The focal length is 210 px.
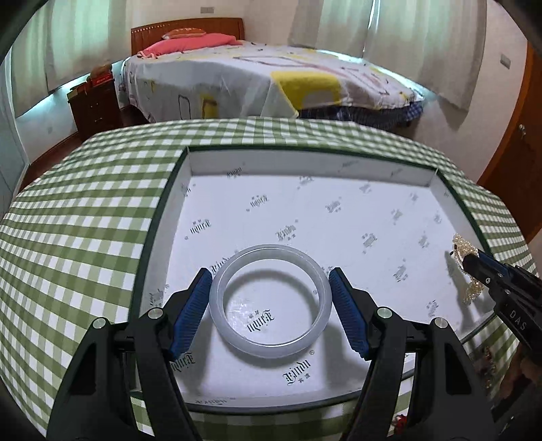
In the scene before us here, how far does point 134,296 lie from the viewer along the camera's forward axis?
92 mm

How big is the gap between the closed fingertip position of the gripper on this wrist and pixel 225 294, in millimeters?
34

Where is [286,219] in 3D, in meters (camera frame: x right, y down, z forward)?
(0.013, 0.000, 0.180)

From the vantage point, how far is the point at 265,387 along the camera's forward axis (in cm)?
9.4

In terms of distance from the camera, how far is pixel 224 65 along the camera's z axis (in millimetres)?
386

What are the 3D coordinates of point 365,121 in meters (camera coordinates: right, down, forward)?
(0.343, -0.355, 0.644)

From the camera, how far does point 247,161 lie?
0.676 ft

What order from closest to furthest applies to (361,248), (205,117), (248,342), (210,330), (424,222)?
(248,342) < (210,330) < (361,248) < (424,222) < (205,117)

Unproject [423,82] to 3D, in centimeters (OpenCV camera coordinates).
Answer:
(104.5, -93.5, 89.9)

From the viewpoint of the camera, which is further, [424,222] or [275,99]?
[275,99]

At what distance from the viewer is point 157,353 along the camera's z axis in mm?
49

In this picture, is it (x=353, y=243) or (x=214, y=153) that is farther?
(x=214, y=153)

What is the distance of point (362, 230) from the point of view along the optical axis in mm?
179

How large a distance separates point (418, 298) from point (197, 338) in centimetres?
17.4

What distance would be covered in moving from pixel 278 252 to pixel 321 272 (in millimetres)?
29

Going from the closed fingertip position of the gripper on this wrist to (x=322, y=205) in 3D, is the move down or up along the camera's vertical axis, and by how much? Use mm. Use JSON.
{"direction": "up", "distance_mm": 48}

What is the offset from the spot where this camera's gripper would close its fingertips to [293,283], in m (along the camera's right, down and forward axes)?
(0.016, 0.011, 0.011)

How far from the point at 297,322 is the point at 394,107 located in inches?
41.31

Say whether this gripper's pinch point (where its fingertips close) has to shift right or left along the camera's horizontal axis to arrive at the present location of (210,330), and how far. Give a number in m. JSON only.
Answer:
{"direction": "left", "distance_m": 0.038}

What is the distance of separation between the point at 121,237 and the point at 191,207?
0.074 m

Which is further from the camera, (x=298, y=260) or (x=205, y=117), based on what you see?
(x=205, y=117)

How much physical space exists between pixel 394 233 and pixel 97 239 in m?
0.290

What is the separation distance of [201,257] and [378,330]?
0.127 meters

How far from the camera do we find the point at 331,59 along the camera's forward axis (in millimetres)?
950

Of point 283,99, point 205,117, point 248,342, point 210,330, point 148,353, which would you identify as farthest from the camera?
point 205,117

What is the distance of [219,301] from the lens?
0.108 m

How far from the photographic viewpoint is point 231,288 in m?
0.136
